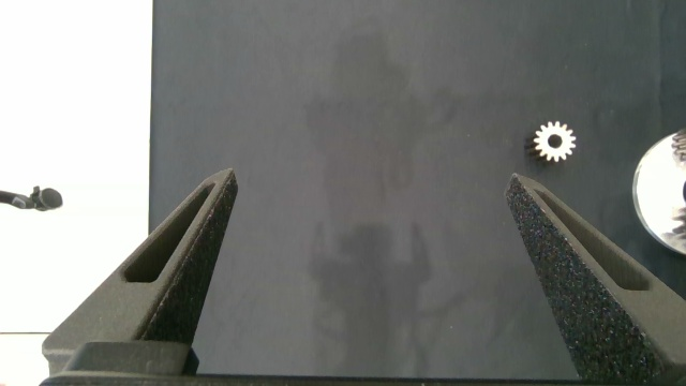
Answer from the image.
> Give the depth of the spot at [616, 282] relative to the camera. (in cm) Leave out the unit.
8.5
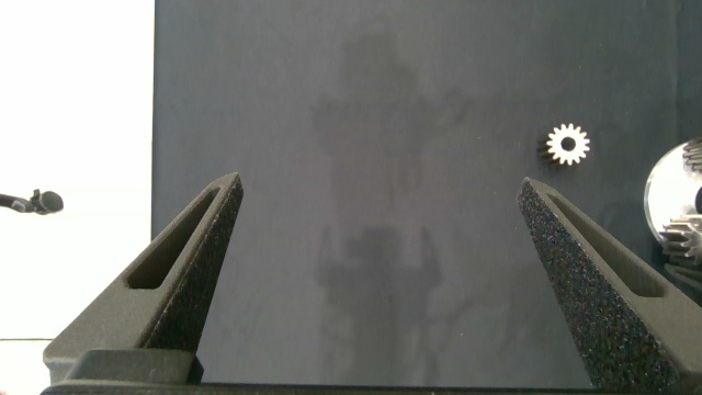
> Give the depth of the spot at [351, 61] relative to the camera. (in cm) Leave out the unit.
41.4
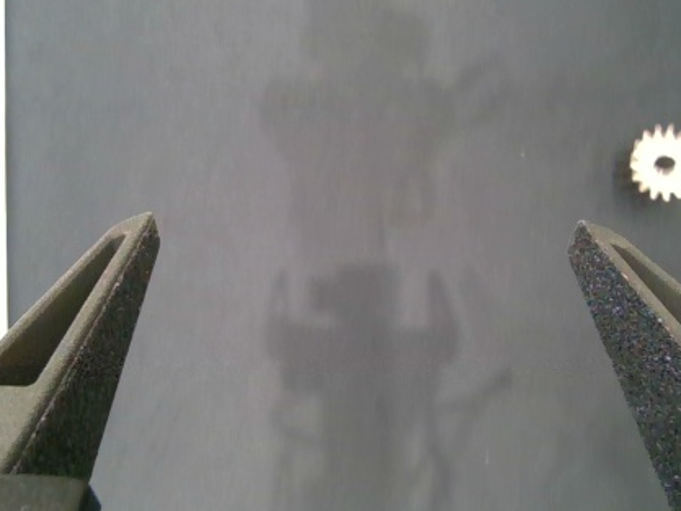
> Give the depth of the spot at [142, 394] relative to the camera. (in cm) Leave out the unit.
39.1
